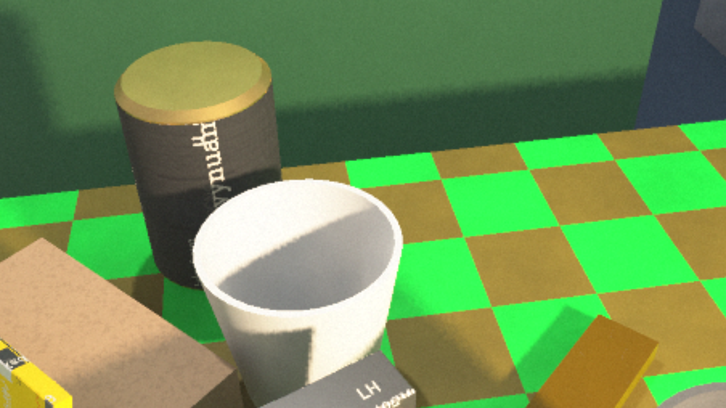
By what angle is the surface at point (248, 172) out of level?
Approx. 90 degrees
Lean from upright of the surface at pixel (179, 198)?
Approx. 0 degrees
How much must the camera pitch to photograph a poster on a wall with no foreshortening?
Approx. 38 degrees
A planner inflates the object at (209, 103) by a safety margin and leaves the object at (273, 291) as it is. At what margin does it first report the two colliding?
Approx. 26 millimetres
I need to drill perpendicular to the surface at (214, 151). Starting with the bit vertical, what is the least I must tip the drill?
Approx. 90 degrees
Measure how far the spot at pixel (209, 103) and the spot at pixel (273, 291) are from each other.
Approx. 92 millimetres
